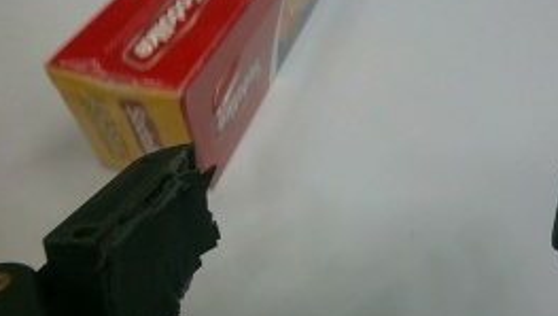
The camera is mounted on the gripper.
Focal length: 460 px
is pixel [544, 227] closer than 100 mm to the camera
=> Nope.
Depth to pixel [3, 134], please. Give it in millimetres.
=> 227 mm.
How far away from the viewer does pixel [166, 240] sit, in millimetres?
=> 83 mm.
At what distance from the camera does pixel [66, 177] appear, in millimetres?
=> 207 mm.
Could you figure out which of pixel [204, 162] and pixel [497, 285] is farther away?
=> Pixel [204, 162].
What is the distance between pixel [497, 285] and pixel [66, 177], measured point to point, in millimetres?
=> 178 mm.
